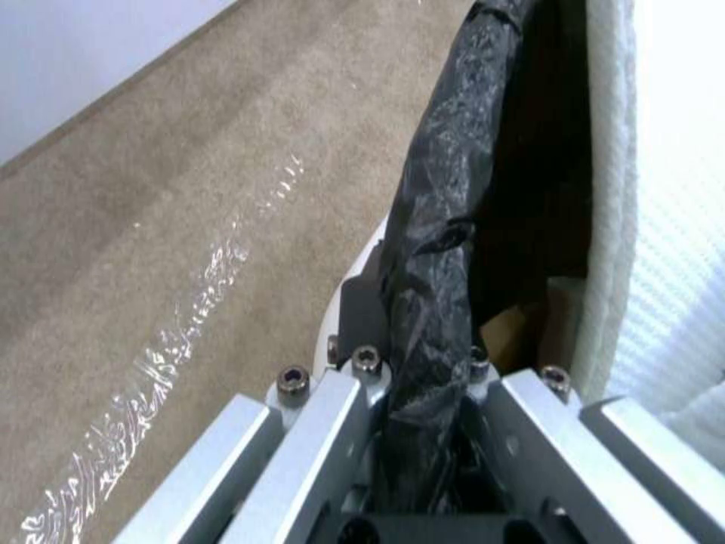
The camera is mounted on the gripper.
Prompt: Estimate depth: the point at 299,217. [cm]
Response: 53.6 cm.

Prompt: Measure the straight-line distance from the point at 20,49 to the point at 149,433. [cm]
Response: 32.6 cm.

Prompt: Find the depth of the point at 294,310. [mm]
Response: 476 mm.

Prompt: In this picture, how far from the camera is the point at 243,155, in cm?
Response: 55.1 cm.

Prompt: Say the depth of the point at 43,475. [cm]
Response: 33.8 cm.

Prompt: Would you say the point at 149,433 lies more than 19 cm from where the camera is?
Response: Yes.

